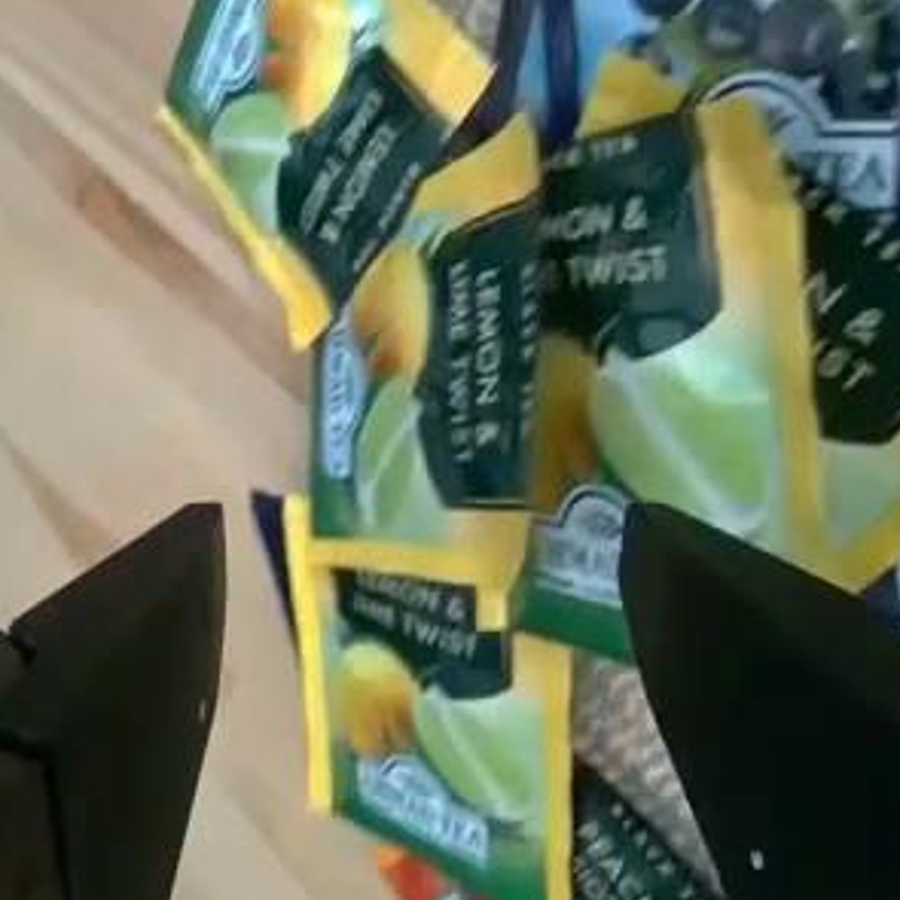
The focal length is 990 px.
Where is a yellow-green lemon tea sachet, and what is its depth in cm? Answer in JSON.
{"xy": [678, 425], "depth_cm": 12.8}
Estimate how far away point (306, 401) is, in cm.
21.7
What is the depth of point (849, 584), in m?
0.12
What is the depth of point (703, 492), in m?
0.13
